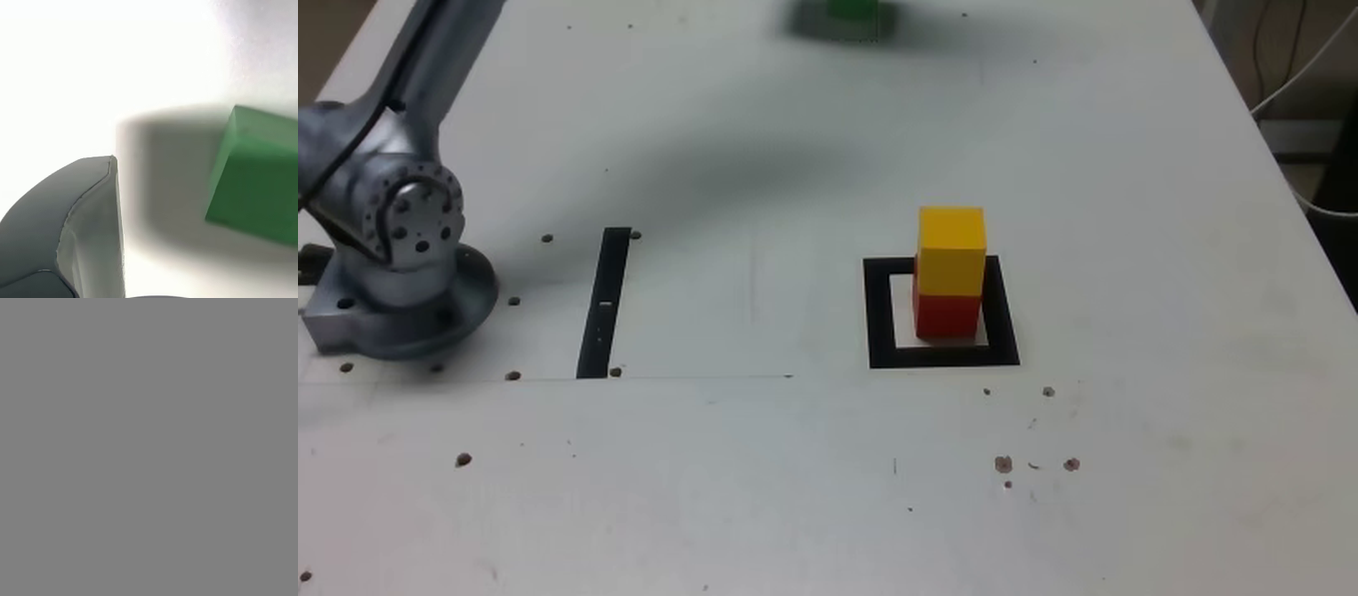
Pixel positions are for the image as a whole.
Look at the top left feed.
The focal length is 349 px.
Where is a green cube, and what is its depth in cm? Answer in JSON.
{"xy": [273, 176], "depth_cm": 13.1}
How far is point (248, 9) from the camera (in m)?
0.138
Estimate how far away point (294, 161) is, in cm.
12.6
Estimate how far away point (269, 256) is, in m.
0.192
